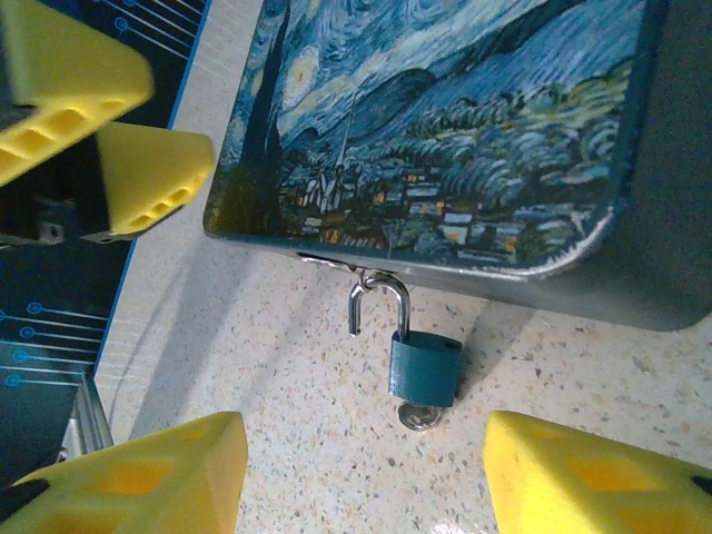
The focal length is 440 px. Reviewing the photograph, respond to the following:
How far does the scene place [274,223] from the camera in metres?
0.141

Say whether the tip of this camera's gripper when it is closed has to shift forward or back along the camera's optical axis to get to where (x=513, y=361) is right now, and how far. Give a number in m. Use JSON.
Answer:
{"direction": "forward", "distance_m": 0.055}

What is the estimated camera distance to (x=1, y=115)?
0.382 ft

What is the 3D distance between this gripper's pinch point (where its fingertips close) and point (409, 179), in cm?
5.6

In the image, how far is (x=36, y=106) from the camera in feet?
0.392

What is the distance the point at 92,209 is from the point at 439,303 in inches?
6.71

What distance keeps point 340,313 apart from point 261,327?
0.082m

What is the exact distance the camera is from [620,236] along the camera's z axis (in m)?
0.065

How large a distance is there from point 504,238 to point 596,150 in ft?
0.063

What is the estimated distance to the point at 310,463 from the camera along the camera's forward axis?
0.215m

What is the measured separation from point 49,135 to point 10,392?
2.227 feet

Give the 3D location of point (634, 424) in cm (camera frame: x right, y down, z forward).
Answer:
(7.5, 4.2, 11.7)

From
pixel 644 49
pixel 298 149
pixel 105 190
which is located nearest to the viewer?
pixel 644 49

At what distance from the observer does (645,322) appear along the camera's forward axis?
4.24 inches

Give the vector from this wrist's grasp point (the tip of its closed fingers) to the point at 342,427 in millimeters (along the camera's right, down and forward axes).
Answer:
(-9, 39, 112)

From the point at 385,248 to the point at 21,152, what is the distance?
11.7cm

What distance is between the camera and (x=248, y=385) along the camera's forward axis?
279mm

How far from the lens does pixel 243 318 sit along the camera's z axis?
0.307m

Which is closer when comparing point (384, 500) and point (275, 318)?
point (384, 500)

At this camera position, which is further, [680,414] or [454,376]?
[454,376]

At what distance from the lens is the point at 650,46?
0.209 ft

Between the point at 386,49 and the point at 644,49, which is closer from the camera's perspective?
the point at 644,49

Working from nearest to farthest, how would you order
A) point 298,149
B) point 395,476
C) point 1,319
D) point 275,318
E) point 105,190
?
point 298,149 < point 395,476 < point 105,190 < point 275,318 < point 1,319

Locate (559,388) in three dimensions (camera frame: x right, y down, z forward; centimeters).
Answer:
(6.2, 3.6, 13.4)

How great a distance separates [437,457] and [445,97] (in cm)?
12.7

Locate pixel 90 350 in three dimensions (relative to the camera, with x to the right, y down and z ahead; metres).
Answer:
(-0.421, 0.125, 0.681)

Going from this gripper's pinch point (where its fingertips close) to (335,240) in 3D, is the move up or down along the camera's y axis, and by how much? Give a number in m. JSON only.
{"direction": "up", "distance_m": 0.043}
